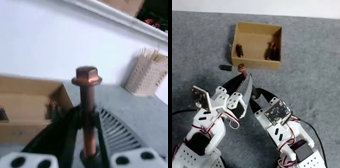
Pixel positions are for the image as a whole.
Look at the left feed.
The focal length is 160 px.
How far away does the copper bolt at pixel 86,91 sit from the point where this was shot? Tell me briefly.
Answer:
Roughly 10.8 centimeters.
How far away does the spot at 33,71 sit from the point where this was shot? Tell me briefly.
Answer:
Roughly 49.6 centimeters.
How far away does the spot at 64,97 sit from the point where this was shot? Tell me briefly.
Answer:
Roughly 40.2 centimeters.
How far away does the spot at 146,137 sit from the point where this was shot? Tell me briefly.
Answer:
Roughly 42.9 centimeters.
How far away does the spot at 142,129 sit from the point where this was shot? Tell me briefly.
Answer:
Roughly 45.7 centimeters.
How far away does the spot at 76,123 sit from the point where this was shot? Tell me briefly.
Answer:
Roughly 11.1 centimeters.
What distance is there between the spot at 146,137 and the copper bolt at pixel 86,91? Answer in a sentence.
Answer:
I get 39.1 centimeters.
